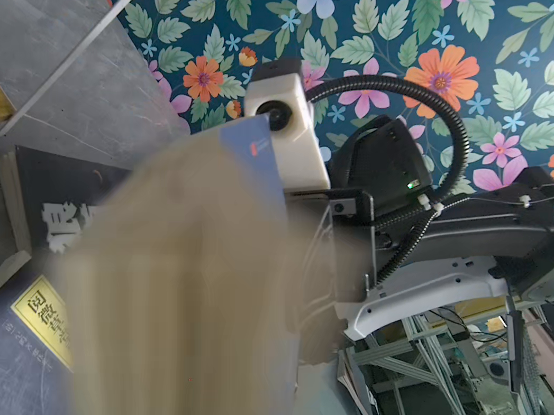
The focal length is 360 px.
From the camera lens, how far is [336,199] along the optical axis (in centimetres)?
24.7

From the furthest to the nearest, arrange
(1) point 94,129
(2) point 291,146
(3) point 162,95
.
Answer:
(3) point 162,95
(1) point 94,129
(2) point 291,146

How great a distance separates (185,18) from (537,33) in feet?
2.085

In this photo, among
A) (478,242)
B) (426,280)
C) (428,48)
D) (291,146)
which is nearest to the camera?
(291,146)

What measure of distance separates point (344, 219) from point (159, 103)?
1.736 feet

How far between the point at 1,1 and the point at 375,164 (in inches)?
18.77

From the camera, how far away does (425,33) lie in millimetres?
724

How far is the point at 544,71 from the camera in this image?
74.4 cm

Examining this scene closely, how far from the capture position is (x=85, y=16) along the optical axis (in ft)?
1.806

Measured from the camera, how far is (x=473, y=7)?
0.705 m

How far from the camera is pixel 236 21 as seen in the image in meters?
0.720

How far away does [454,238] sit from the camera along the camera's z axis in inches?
15.71

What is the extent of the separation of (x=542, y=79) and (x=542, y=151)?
0.130m

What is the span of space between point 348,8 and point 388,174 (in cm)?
52.6

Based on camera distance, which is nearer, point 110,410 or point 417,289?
point 110,410

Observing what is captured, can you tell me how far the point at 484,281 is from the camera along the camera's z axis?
46.7cm

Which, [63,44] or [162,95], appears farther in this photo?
[162,95]

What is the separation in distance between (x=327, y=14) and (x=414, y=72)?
0.197 meters

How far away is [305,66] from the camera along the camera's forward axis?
0.751m

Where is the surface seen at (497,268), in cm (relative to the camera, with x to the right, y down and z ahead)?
(24.0, 6.4, 46.4)

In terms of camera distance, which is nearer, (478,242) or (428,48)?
(478,242)

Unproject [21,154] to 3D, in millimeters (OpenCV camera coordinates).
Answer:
(-235, -46, 286)

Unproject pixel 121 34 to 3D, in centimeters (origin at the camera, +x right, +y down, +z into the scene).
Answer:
(-30.3, -31.7, 64.0)
